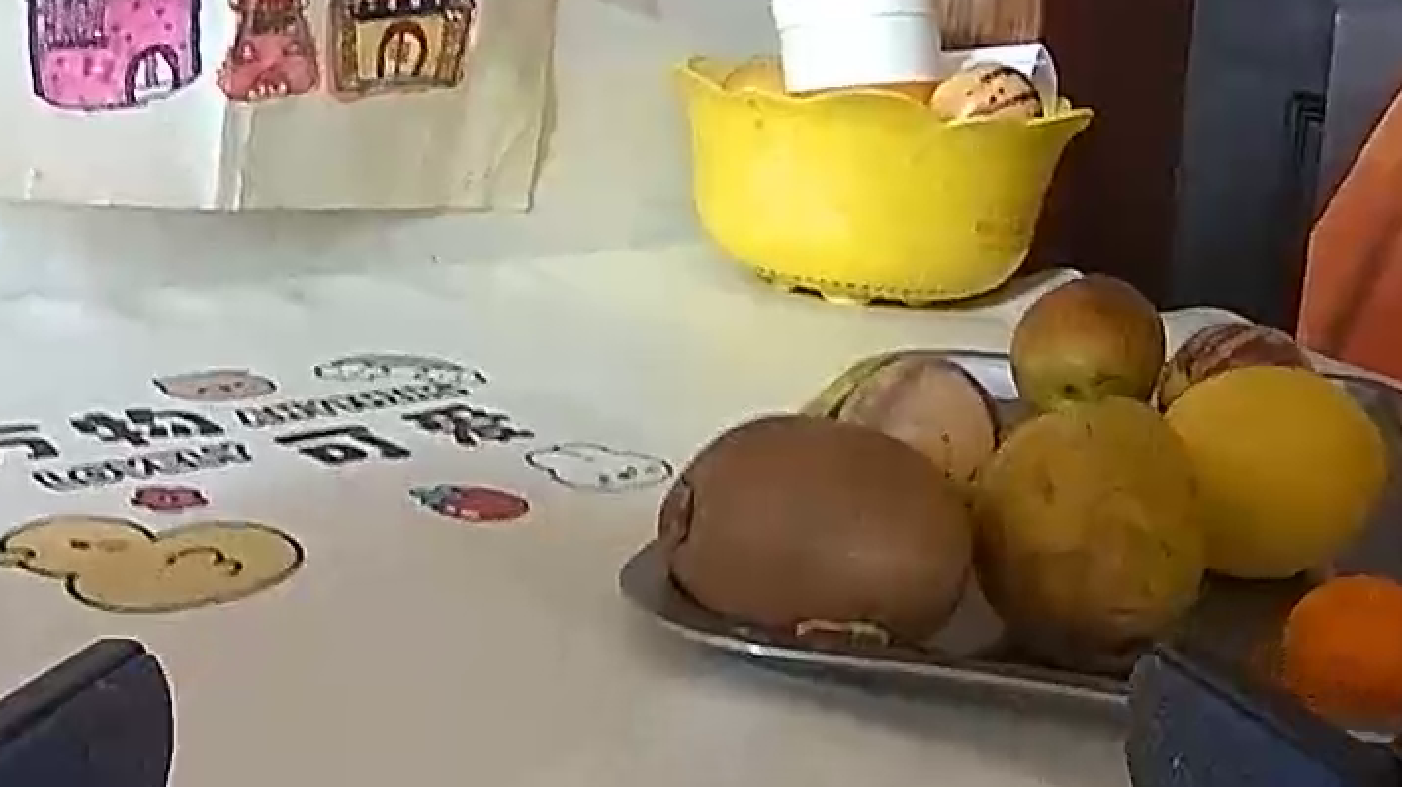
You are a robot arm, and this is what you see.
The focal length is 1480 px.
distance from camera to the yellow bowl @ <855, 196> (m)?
0.654 m
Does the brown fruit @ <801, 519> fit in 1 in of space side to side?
nope
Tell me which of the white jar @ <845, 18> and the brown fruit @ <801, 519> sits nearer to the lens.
the brown fruit
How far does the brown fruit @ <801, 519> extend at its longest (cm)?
6.2 cm
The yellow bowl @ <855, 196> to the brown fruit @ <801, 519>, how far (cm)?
38.4 cm
